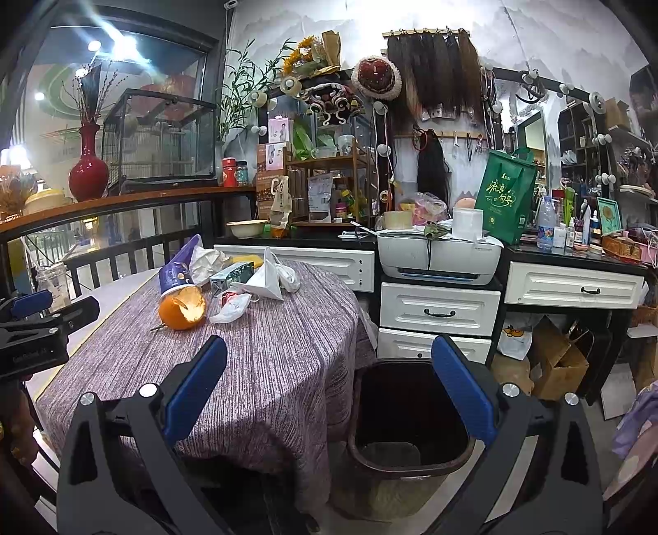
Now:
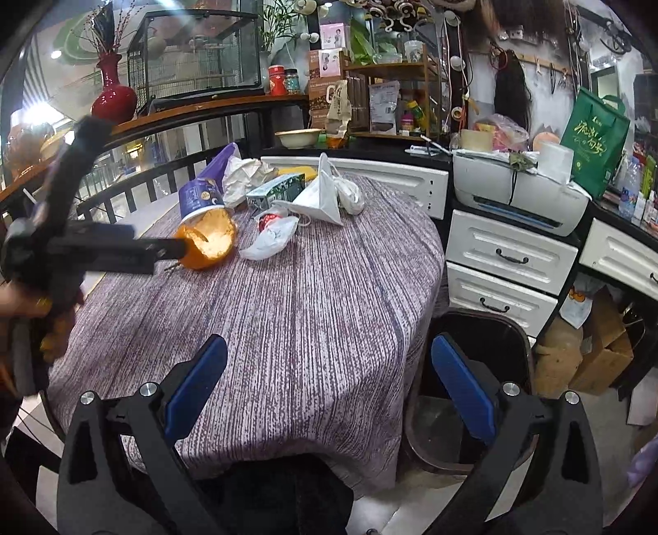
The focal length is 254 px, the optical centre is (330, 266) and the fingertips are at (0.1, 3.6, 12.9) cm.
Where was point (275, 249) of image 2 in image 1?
[236, 315]
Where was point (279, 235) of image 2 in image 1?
[238, 306]
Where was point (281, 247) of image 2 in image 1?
[240, 314]
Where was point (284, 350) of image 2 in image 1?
[247, 373]
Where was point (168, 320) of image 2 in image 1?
[161, 362]
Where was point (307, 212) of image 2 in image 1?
[257, 291]
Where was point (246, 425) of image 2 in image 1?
[226, 412]
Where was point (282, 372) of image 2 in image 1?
[247, 384]
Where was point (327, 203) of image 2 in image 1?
[271, 284]
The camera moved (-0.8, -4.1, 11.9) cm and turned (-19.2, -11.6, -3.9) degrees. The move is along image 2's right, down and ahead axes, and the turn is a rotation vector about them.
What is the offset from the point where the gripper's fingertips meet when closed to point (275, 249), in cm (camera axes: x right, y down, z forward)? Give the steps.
In image 1: (236, 315)
Lens distortion: too large to triangulate
Depth ≈ 26.9 cm
Right of the camera ≈ -6.0 cm
Down from the camera ≈ -1.9 cm
Offset = (right, down, depth) - fingertips = (-6.0, -1.9, 26.9) - (0.1, 3.6, 12.9) = (-6.1, -5.5, 14.0) cm
Is that point where the fingertips would close? no
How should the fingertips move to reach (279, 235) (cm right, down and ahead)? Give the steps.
In image 1: (238, 306)
Lens distortion: too large to triangulate
Depth ≈ 27.9 cm
Right of the camera = (x - centre x) · depth / focal length = (279 - 330) · 27.9 / 254 = -5.6 cm
Down from the camera = (y - centre y) · depth / focal length = (235 - 266) · 27.9 / 254 = -3.4 cm
Offset = (right, down, depth) - fingertips = (-5.6, -3.4, 27.9) - (0.1, 3.6, 12.9) = (-5.7, -7.0, 15.0) cm
Is that point where the fingertips would close? no
